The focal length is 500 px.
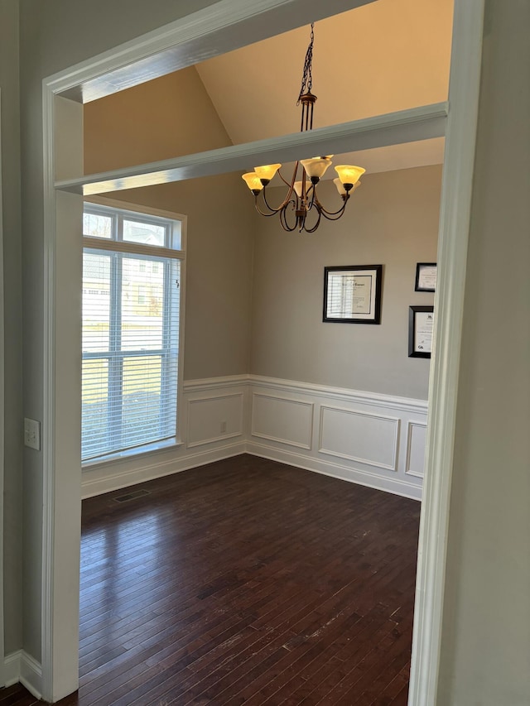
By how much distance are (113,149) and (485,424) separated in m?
3.91

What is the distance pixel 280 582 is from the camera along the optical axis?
3.02 meters

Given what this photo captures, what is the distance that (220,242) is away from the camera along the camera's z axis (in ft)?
16.9

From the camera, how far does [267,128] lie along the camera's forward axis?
191 inches

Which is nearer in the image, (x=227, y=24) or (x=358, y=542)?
(x=227, y=24)

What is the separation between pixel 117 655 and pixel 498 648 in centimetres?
194

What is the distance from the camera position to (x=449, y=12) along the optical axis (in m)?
3.22

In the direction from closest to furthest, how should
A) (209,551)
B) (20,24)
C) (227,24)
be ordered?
(227,24) < (20,24) < (209,551)

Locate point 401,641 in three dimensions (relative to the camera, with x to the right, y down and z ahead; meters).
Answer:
(0.68, 1.45, 2.51)

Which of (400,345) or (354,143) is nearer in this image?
(354,143)

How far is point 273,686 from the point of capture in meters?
2.17

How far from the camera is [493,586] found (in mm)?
1008

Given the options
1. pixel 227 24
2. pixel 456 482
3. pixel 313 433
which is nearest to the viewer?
pixel 456 482

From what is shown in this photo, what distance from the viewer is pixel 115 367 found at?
169 inches

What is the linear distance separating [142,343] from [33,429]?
2.44 m

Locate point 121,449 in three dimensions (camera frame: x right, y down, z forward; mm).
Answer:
(-1261, 850, 4402)

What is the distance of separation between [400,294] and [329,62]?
1.98 m

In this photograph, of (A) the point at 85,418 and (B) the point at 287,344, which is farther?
(B) the point at 287,344

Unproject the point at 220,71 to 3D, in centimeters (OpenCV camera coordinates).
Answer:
(-40, -256, 456)

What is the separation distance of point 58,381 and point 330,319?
3.34m

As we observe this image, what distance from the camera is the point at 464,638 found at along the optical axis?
1045 millimetres

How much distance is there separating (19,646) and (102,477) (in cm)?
212

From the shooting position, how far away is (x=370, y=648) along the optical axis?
2.46m
